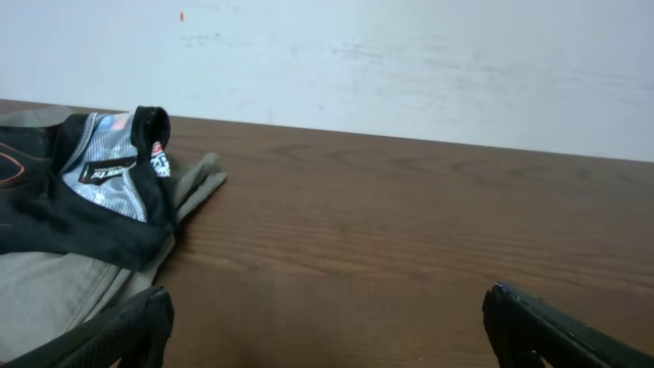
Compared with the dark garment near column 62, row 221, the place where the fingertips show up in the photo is lower.
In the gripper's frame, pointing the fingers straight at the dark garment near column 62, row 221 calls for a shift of 8 inches left and 2 inches down.
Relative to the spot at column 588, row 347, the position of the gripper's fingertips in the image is higher.
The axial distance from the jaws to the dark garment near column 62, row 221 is 5 inches.
